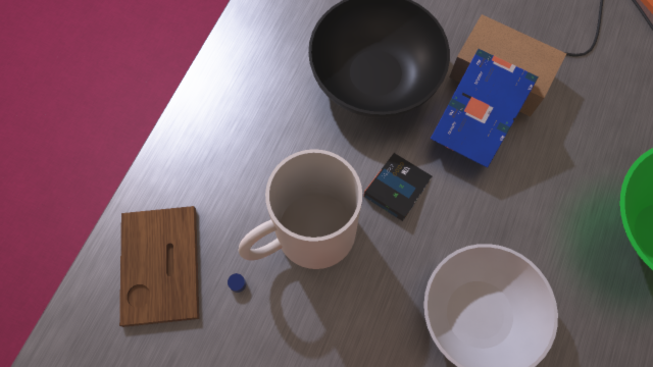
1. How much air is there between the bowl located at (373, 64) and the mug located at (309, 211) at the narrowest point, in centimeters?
8
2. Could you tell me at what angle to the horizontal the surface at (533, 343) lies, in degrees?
61
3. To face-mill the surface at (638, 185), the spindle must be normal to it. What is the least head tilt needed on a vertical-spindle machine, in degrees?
57
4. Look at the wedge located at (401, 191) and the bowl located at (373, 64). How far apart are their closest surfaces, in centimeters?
4
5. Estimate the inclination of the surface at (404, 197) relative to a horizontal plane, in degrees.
16
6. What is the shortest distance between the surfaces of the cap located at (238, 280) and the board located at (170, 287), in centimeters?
3
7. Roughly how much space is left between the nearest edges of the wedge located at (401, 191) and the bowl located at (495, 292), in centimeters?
6
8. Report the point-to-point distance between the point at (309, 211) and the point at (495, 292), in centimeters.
19
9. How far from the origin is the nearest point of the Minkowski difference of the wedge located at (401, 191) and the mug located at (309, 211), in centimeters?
2
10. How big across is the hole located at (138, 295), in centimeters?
2
